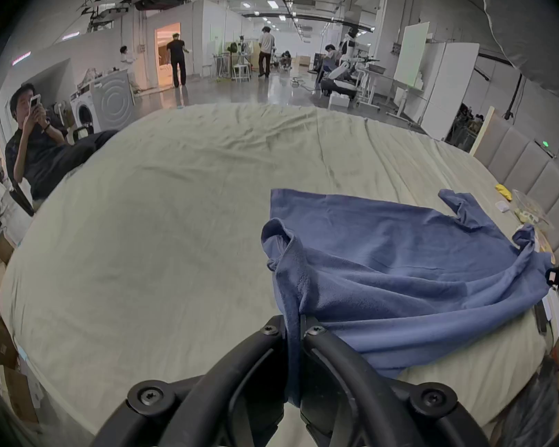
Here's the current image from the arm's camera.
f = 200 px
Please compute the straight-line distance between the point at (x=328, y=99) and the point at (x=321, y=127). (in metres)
3.33

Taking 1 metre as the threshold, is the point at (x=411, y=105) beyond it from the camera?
Yes

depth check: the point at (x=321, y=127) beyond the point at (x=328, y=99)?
No

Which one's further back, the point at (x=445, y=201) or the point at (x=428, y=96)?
point at (x=428, y=96)

